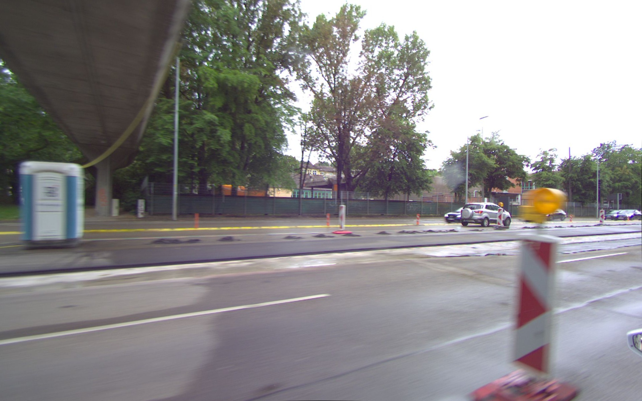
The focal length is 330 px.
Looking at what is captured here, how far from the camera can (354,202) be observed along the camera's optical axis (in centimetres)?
3228

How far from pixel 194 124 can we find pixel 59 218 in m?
12.8

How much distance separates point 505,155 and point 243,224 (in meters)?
37.3

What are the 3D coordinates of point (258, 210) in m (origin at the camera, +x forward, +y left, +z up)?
(27.38, 5.42, -0.62)

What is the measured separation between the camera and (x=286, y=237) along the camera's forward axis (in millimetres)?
12266

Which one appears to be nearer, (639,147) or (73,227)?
(73,227)

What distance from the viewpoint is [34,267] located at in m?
6.67

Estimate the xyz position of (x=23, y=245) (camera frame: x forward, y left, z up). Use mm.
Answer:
(8632, 7860, -1073)

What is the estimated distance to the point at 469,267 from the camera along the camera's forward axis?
7490 mm

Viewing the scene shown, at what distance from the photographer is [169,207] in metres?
24.0

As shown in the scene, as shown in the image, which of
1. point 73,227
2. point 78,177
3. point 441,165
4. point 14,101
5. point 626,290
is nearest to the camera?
point 626,290

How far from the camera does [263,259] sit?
8386mm

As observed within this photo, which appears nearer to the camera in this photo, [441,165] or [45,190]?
[45,190]

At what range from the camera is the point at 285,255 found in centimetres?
886

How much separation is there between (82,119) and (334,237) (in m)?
13.0

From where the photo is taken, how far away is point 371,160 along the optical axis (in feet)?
103

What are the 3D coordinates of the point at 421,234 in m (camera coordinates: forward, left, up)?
(13.98, -4.14, -1.31)

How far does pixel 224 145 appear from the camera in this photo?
72.1ft

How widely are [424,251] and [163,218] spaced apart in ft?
55.0

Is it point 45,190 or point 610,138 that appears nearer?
point 45,190

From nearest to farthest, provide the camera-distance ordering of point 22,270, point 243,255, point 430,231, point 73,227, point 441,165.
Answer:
point 22,270 < point 243,255 < point 73,227 < point 430,231 < point 441,165

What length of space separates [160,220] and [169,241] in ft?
34.9

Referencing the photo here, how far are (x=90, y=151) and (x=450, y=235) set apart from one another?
23.2m
